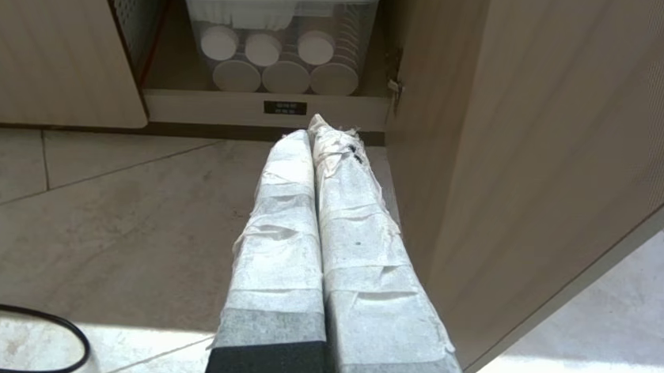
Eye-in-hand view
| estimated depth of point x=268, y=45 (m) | 0.75 |
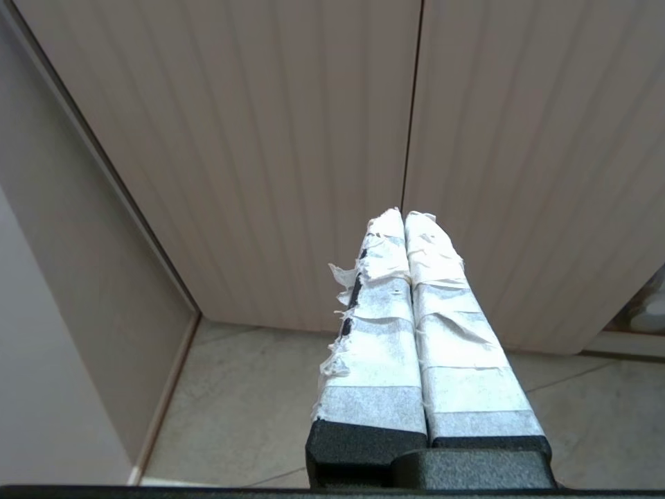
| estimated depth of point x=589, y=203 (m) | 0.58 |
